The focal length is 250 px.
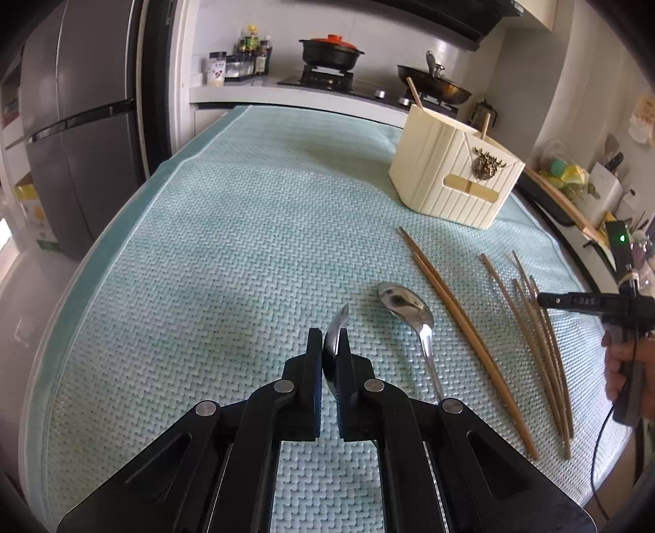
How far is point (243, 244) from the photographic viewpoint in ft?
0.70

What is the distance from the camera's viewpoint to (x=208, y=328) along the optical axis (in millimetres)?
155

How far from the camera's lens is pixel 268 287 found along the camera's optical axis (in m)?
0.19

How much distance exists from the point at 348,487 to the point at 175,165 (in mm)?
387

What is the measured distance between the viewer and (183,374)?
0.13 m

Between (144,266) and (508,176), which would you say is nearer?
(144,266)

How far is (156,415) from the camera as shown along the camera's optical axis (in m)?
0.11

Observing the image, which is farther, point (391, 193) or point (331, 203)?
point (391, 193)

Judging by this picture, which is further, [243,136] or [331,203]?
[243,136]

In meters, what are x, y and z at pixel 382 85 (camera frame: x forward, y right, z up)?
(0.965, 0.276, 0.906)

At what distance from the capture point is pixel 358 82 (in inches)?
37.54

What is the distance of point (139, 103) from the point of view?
1.494ft

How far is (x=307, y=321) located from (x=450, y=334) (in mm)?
119

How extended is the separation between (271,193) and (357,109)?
499 mm

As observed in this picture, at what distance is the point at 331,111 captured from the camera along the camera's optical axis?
601 mm

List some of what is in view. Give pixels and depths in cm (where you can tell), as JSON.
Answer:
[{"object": "pan", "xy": [438, 85], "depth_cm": 65.0}, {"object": "black pot", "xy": [331, 51]}, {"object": "pale green woven mat", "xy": [229, 246], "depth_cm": 20.9}, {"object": "grey fridge", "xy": [81, 123]}, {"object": "cream utensil holder", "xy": [454, 172], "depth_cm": 26.2}, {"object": "metal spoon", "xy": [333, 328]}]

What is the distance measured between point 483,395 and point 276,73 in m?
1.32

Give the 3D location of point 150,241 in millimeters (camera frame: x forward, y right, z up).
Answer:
(194, -162, 28)
